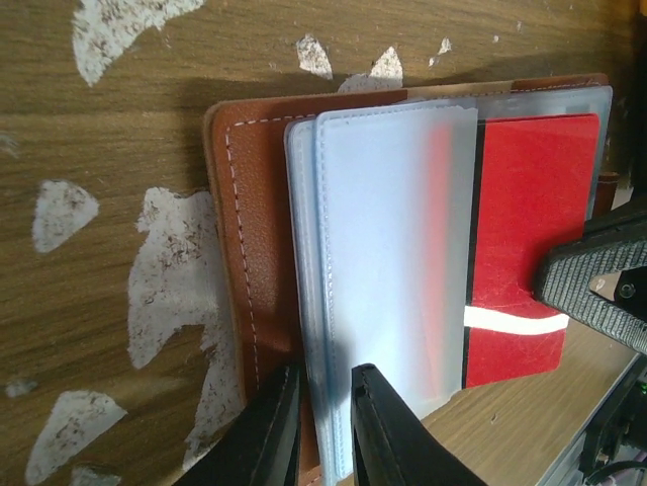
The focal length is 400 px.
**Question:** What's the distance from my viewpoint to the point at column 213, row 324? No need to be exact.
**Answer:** Estimated at 3 inches.

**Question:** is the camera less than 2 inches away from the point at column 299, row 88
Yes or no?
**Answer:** No.

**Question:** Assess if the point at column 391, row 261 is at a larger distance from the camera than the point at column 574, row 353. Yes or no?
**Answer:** No.

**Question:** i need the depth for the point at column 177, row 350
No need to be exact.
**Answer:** The camera is 3 inches from the point at column 177, row 350.

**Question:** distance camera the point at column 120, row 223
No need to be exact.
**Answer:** Somewhere near 3 inches.

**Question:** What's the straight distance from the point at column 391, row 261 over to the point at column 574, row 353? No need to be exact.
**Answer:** 10 inches or so.

